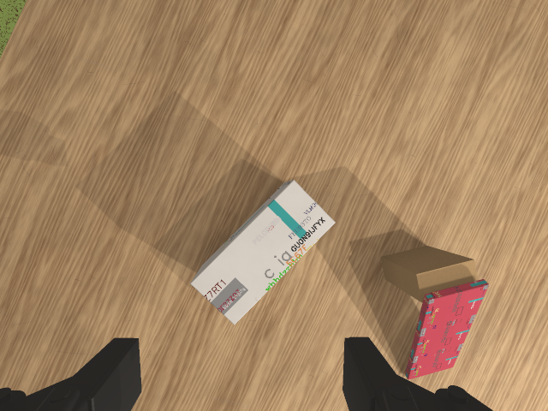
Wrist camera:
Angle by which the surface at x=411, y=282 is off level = 90 degrees
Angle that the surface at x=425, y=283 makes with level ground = 0 degrees
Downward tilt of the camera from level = 85 degrees
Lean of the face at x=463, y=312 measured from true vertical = 58 degrees
